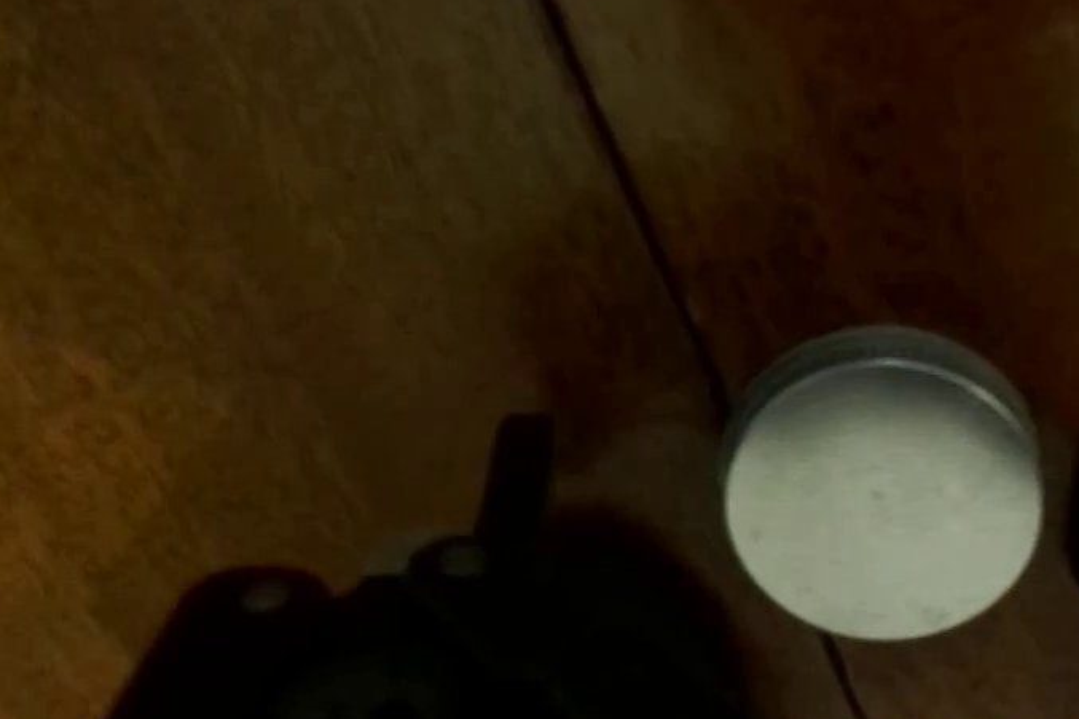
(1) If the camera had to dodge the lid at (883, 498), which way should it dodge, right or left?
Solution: left
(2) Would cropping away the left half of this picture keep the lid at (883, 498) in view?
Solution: yes
